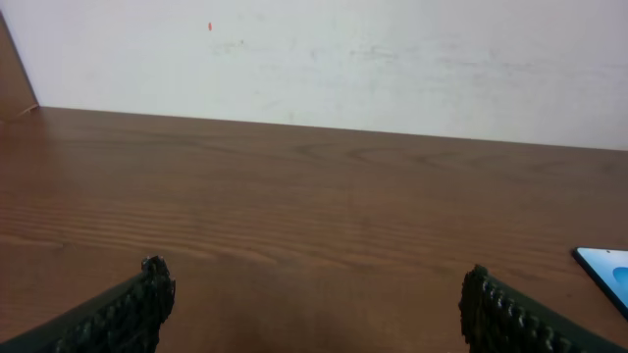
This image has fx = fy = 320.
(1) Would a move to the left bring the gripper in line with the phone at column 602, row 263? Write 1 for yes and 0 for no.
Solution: 0
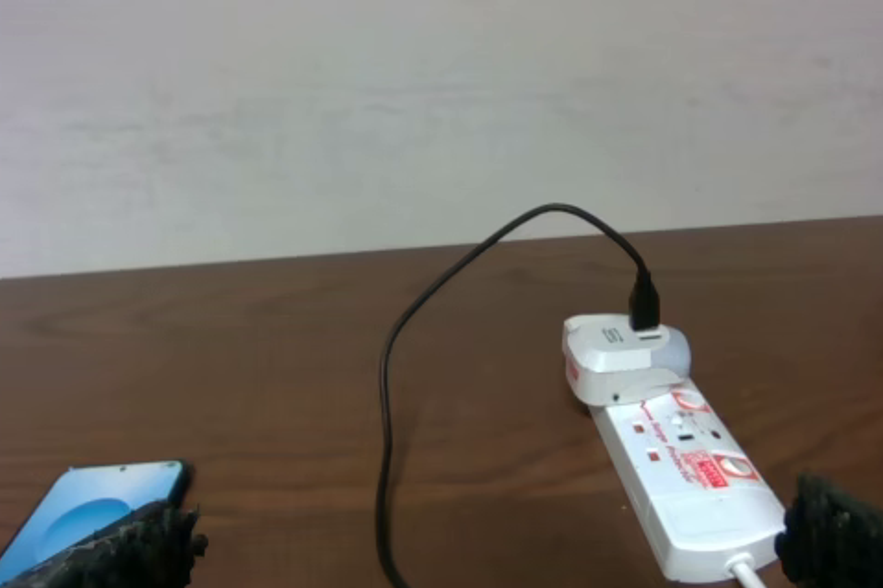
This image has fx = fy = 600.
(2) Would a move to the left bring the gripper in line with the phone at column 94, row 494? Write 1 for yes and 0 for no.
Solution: 1
